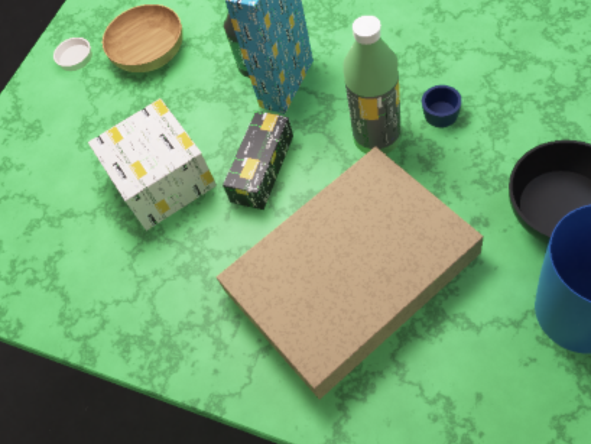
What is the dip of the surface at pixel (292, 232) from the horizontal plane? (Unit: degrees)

0

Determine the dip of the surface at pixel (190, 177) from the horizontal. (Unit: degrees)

90

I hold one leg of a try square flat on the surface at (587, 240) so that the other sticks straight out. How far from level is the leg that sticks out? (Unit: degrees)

2

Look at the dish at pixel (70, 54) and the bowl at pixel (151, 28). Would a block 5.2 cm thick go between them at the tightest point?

No

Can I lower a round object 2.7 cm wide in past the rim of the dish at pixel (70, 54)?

Yes

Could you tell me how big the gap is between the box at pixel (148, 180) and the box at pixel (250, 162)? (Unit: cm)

2.7

